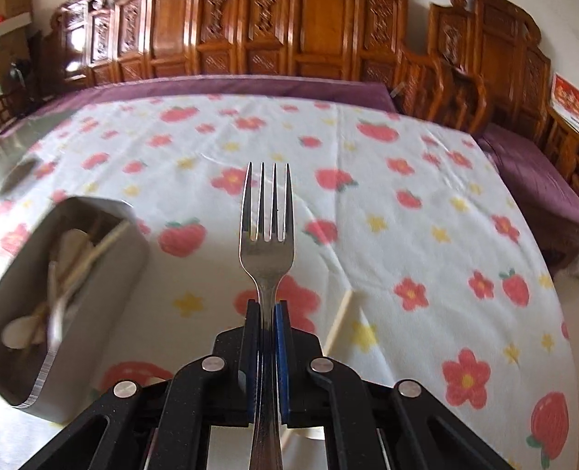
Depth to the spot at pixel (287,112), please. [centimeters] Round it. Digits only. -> 50
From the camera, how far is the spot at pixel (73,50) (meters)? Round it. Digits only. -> 1.03
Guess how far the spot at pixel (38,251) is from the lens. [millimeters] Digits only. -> 206
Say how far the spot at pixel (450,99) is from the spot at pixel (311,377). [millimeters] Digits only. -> 711
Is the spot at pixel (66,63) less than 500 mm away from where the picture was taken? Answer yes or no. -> no
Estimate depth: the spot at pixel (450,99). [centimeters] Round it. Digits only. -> 54
